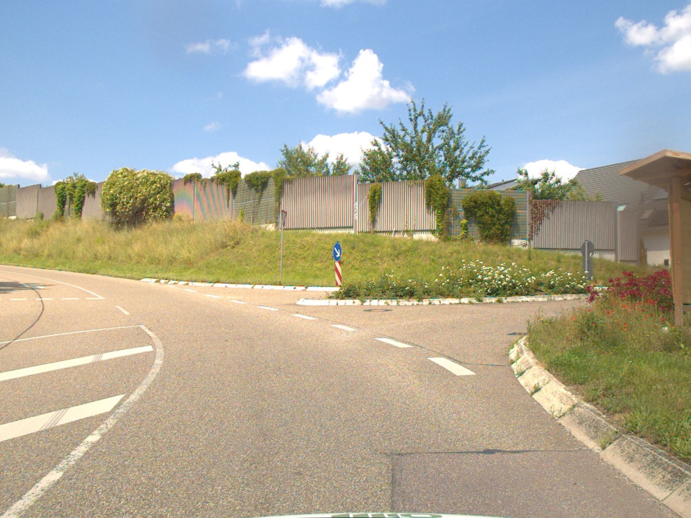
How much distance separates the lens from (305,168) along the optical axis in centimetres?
5038

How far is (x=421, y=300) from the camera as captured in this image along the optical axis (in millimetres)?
21719

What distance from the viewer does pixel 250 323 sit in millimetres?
16600

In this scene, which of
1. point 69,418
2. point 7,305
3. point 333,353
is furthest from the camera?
point 7,305

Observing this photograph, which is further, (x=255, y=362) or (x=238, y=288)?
(x=238, y=288)

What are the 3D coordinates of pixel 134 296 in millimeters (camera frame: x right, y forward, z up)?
(-7724, 25520, -1296)

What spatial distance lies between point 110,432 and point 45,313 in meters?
14.2

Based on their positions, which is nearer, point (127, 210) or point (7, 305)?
point (7, 305)

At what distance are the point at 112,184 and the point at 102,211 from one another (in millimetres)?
8019

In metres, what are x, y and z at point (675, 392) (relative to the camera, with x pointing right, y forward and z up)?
(2.93, 6.17, -1.13)

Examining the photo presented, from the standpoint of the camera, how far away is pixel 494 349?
11.0 meters

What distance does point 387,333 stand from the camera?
14.1 meters

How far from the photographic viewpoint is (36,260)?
187 ft

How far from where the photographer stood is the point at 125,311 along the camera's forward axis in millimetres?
19800

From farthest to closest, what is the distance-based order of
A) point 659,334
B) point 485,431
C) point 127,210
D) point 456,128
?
point 127,210, point 456,128, point 659,334, point 485,431

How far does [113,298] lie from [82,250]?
3097cm

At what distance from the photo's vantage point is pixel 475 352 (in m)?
10.7

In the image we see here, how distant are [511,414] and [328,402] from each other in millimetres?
1856

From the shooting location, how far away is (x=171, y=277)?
1381 inches

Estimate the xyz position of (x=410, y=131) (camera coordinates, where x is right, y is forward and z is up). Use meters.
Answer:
(3.96, 42.39, 7.43)

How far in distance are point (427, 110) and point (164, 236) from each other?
1917 cm

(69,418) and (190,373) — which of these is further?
(190,373)

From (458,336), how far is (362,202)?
2740 centimetres
